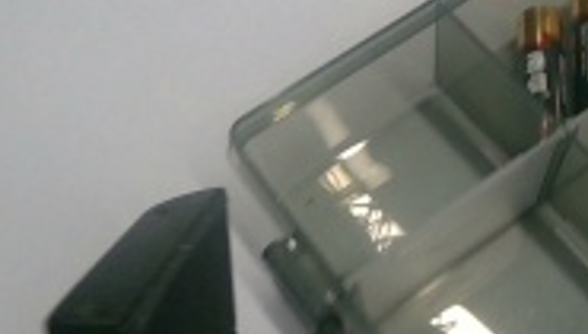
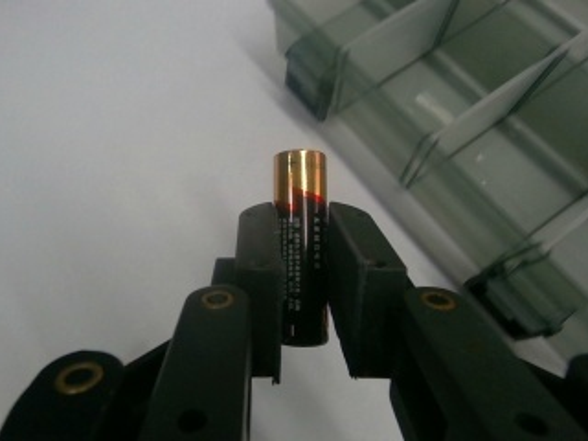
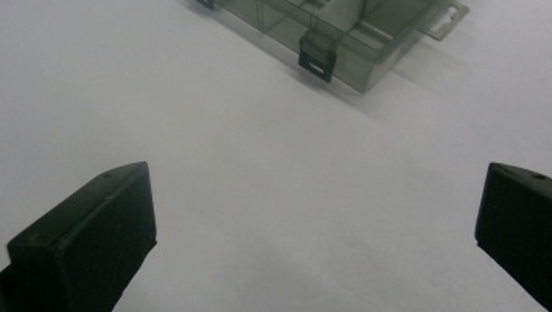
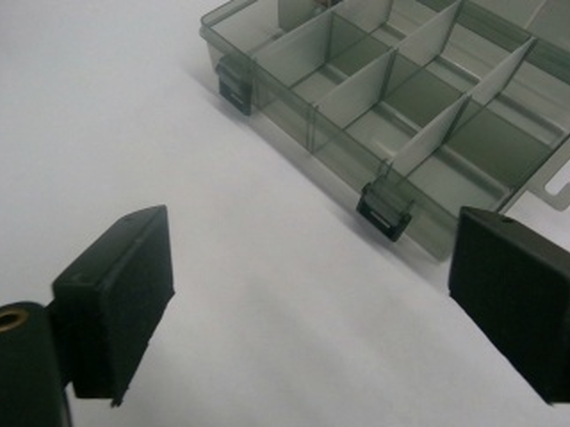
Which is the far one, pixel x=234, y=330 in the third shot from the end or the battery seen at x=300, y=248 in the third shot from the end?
battery seen at x=300, y=248 in the third shot from the end
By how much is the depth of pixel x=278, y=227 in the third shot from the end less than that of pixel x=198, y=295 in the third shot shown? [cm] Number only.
7.2
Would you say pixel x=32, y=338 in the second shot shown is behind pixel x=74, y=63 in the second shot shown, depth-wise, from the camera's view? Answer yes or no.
no
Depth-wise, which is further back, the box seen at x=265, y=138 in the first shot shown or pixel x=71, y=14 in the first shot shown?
pixel x=71, y=14 in the first shot shown
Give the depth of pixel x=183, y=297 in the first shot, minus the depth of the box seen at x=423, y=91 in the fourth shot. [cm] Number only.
-14.2
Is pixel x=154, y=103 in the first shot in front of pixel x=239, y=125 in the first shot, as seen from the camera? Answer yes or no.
no
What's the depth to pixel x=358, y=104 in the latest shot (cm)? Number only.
23.2
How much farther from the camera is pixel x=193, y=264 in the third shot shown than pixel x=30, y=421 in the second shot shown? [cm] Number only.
13.0
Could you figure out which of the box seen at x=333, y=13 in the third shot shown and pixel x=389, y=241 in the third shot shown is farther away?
box seen at x=333, y=13 in the third shot shown
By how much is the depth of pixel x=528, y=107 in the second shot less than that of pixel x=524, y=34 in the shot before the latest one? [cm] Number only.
7.9
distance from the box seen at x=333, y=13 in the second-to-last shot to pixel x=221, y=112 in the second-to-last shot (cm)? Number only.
10.2
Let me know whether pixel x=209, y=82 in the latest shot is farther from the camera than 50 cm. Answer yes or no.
no
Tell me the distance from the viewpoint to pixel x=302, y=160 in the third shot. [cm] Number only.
20.9
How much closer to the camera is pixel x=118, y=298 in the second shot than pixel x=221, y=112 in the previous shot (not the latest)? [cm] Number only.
6.6
